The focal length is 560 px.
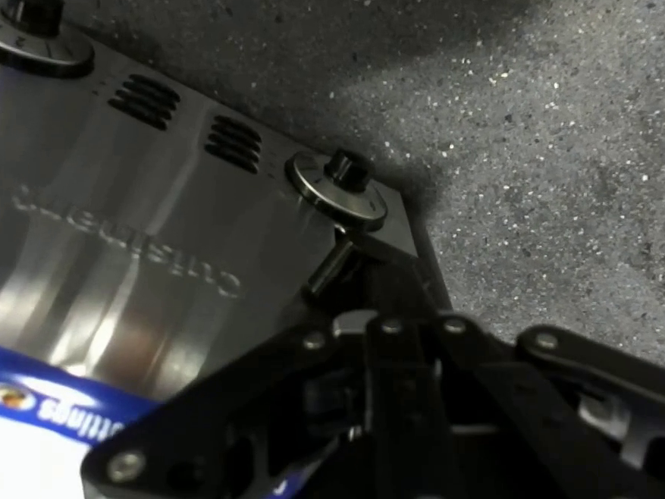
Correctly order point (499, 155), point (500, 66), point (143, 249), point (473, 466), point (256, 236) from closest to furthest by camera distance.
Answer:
point (473, 466), point (143, 249), point (256, 236), point (500, 66), point (499, 155)

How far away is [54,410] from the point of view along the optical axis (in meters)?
0.13

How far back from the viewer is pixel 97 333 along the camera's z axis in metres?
0.14

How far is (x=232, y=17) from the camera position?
0.25m

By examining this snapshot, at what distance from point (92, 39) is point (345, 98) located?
119 mm

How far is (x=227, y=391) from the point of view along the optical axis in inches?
4.04

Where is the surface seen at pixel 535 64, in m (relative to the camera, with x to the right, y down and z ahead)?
(0.096, -0.088, 0.272)

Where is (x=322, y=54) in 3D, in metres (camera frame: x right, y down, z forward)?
(-0.005, -0.092, 0.260)

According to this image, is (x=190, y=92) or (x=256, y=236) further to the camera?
(x=190, y=92)

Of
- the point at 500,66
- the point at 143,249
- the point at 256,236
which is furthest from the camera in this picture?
the point at 500,66

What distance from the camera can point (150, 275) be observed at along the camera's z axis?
15.3cm

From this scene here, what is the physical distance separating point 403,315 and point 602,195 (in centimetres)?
22.5

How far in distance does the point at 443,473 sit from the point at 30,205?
0.13 m

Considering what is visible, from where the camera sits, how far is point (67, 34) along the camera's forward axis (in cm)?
20.8

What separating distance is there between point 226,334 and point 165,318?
0.02 m

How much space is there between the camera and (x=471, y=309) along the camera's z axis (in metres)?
0.36

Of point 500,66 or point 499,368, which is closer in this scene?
point 499,368

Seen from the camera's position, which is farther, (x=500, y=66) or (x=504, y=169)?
(x=504, y=169)

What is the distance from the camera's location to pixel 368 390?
99mm

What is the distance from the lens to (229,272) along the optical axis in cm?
16.9

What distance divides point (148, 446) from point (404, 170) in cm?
23.5

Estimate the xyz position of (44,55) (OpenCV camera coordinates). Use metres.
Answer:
(-0.103, -0.069, 0.190)

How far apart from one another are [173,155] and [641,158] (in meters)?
0.24
